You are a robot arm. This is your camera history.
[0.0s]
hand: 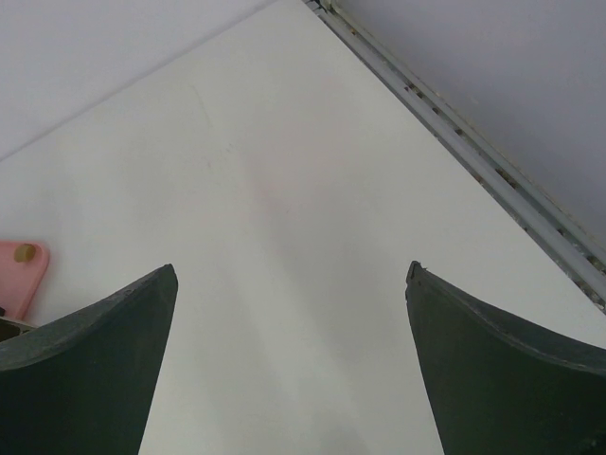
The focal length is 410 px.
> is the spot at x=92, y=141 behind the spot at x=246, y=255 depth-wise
yep
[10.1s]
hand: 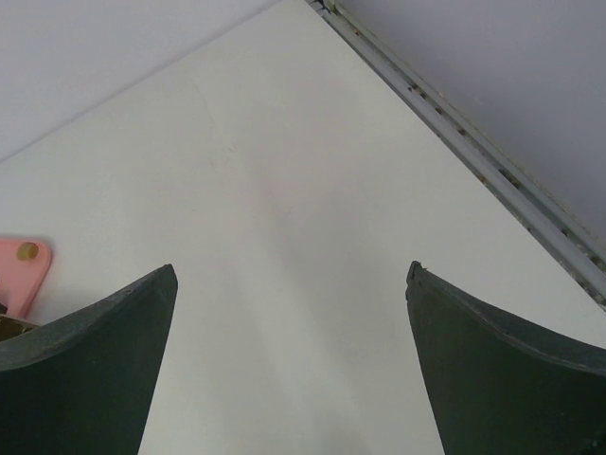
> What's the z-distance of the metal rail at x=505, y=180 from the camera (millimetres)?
The metal rail at x=505, y=180 appears at a camera distance of 443 millimeters.
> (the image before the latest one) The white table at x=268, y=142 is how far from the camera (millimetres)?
The depth at the white table at x=268, y=142 is 521 millimeters.
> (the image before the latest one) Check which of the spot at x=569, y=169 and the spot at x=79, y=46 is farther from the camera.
Of the spot at x=569, y=169 and the spot at x=79, y=46, the one sitting further away is the spot at x=79, y=46.
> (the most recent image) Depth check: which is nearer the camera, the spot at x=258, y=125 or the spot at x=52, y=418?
Weighing the spot at x=258, y=125 against the spot at x=52, y=418 for camera distance, the nearer is the spot at x=52, y=418.
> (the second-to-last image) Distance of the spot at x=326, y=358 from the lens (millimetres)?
Looking through the camera, the spot at x=326, y=358 is about 375 millimeters away.
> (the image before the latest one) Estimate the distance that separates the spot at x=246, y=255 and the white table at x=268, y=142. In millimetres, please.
The segment joining the spot at x=246, y=255 and the white table at x=268, y=142 has a length of 157 millimeters.
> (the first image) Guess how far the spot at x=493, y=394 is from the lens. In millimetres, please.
The spot at x=493, y=394 appears at a camera distance of 85 millimeters.
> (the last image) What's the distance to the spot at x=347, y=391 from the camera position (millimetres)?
The spot at x=347, y=391 sits 355 millimeters from the camera.
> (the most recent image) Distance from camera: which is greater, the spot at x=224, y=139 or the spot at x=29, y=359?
Comparing how far the spot at x=224, y=139 and the spot at x=29, y=359 are from the camera, the farther is the spot at x=224, y=139.
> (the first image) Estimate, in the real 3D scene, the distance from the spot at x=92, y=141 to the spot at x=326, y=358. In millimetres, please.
The Euclidean distance from the spot at x=92, y=141 to the spot at x=326, y=358 measures 494 millimeters.
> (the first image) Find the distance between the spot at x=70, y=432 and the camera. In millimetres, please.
The distance between the camera and the spot at x=70, y=432 comes out to 77 millimeters.
